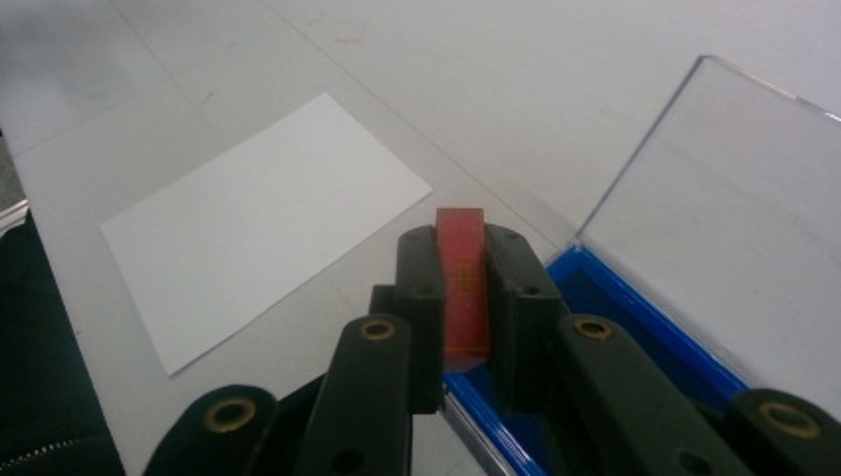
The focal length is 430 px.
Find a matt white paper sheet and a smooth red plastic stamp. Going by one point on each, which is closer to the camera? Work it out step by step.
Matt white paper sheet: pixel (264, 225), depth ≈ 22.3 cm
Smooth red plastic stamp: pixel (463, 282), depth ≈ 9.5 cm
Compare the depths: 9.5 < 22.3
Answer: smooth red plastic stamp
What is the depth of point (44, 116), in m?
0.284
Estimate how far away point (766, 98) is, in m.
0.242
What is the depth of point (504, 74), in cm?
26.9
